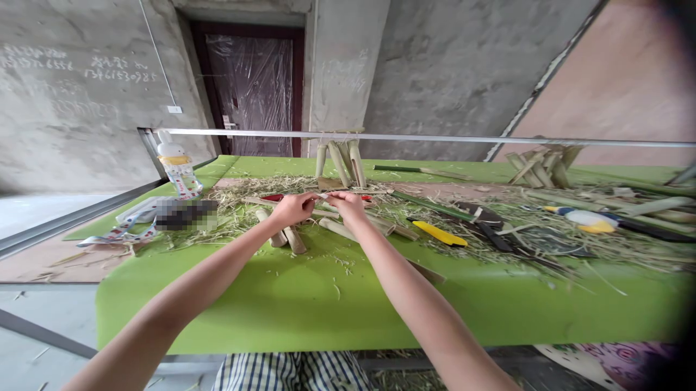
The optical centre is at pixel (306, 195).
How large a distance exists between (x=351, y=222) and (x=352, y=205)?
0.044m

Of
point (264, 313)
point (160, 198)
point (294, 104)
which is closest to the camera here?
point (264, 313)

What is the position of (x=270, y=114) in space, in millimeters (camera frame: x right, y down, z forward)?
(-396, -1187, 1915)

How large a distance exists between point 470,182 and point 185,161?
1291mm

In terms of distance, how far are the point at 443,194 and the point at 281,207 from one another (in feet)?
2.342

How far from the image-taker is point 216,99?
172.5 centimetres

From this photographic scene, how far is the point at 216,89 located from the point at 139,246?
206.4 cm

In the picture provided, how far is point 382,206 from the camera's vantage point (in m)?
0.573

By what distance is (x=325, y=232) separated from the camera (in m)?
0.419

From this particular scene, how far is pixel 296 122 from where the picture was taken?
1920 millimetres

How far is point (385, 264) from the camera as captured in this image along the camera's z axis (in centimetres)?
28.0

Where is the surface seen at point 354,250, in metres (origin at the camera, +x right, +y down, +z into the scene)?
(0.101, 0.154, 0.360)

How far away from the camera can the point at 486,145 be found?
8.682 feet

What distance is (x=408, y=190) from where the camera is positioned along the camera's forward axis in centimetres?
74.0

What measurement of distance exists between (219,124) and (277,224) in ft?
7.007

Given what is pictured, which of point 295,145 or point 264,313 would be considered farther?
point 295,145

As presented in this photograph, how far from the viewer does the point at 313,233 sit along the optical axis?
1.357 ft

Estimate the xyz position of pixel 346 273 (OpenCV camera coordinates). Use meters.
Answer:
(0.071, 0.183, 0.302)

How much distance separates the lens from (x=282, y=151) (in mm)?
2165

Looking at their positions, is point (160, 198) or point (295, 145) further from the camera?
point (295, 145)

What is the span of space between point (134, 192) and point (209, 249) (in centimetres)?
60.5

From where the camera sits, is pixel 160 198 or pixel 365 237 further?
pixel 160 198

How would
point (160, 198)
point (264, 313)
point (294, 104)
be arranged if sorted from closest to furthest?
point (264, 313), point (160, 198), point (294, 104)
